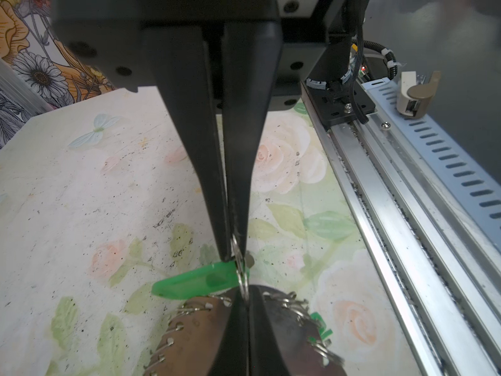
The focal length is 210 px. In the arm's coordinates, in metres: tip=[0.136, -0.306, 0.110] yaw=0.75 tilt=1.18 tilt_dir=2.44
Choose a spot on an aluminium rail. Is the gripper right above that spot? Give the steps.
Aluminium rail: at (388, 208)
Spot straight below the gripper: (281, 332)
Error right in the image ≈ 0.116 m
Error up in the image ≈ 0.091 m
Image right, in the arm's axes = (cos(yaw), sin(yaw)) = (cos(0.75), sin(0.75)) = (0.732, 0.682)
Image up, in the arm's axes = (-sin(yaw), cos(yaw)) = (-0.682, 0.732)
Move = error right × image right + error up × image up = 0.116 × (0.732, 0.682) + 0.091 × (-0.682, 0.732) = (0.023, 0.146) m
Target = tip + move = (0.136, -0.306) + (0.023, 0.146) = (0.159, -0.160) m
Length of the move = √(0.023² + 0.146²) = 0.148 m
Lined up (within 0.02 m)? 0.148 ≥ 0.02, so no
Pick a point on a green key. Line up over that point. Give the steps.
Green key: at (196, 281)
Spot straight below the gripper: (281, 332)
Error right in the image ≈ -0.022 m
Error up in the image ≈ 0.008 m
Image right, in the arm's axes = (cos(yaw), sin(yaw)) = (cos(0.75), sin(0.75)) = (0.732, 0.682)
Image up, in the arm's axes = (-sin(yaw), cos(yaw)) = (-0.682, 0.732)
Move = error right × image right + error up × image up = -0.022 × (0.732, 0.682) + 0.008 × (-0.682, 0.732) = (-0.022, -0.009) m
Target = tip + move = (0.136, -0.306) + (-0.022, -0.009) = (0.114, -0.315) m
Length of the move = √((-0.022)² + (-0.009)²) = 0.024 m
Already lined up (within 0.02 m)? 0.024 ≥ 0.02, so no
